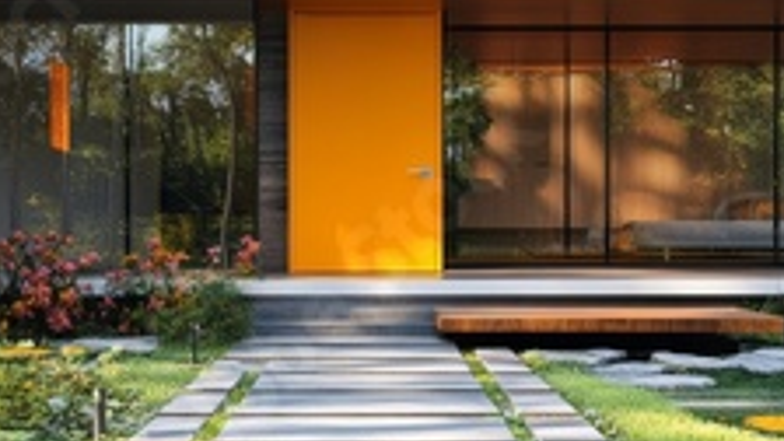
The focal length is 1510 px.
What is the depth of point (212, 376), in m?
9.21
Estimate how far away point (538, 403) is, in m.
7.80
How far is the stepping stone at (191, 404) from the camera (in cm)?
778.1
